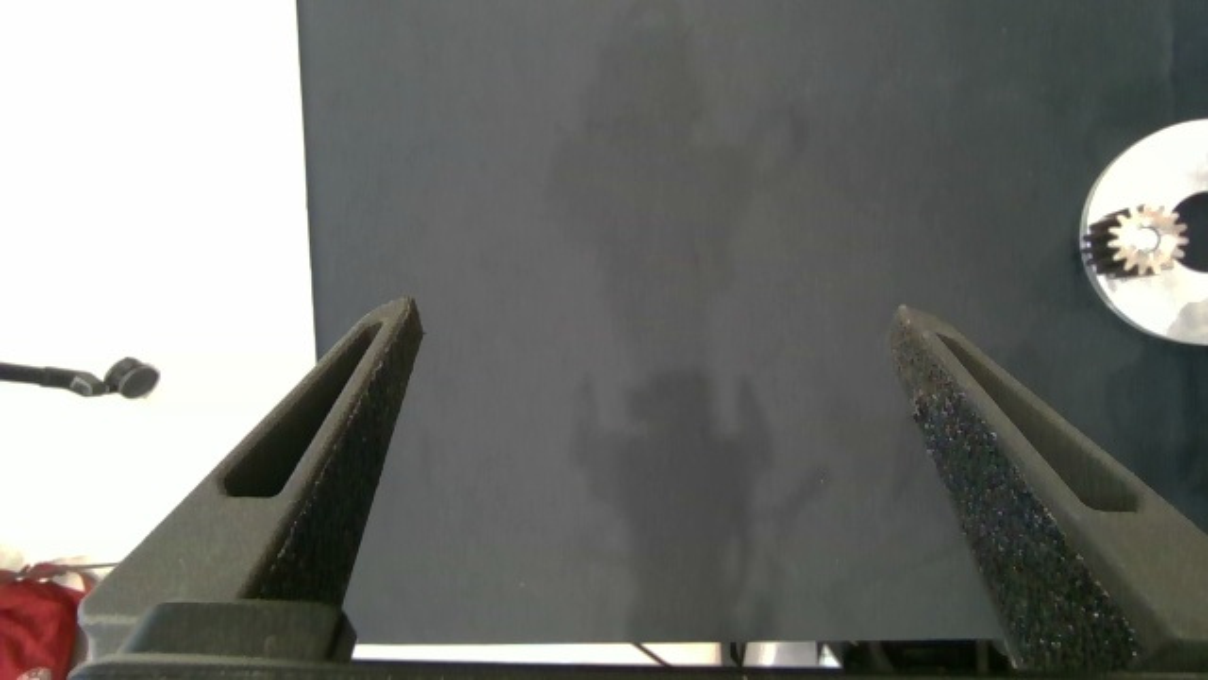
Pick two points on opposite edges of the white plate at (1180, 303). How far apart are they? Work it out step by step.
True size ≈ 12.3 cm
Edges: (1143, 138), (1143, 331)
Apparent size = 331 − 138 = 193 px
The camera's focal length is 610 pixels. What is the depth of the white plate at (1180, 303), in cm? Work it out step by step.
Depth = focal length × true size / apparent size = 610 × 12.3 / 193 = 38.9 cm
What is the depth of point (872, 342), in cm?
41.5
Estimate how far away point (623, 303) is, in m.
0.43
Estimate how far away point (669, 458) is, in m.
0.43
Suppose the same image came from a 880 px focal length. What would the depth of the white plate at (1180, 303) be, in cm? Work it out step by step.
Depth = focal length × true size / apparent size = 880 × 12.3 / 193 = 56.1 cm
